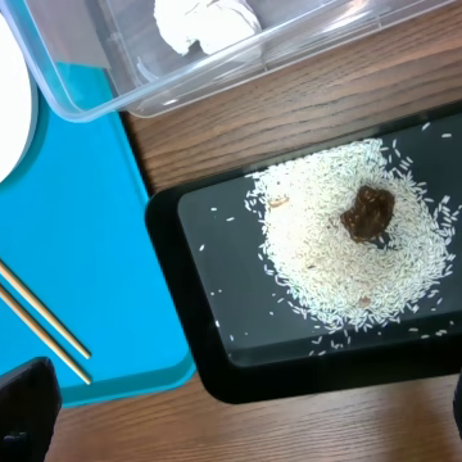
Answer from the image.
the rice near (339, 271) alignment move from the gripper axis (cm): right by 6.7, down by 9.9
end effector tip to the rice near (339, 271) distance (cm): 25.0
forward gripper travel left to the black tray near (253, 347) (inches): 8.8
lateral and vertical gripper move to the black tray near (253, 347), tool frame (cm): left by 0.2, down by 17.8
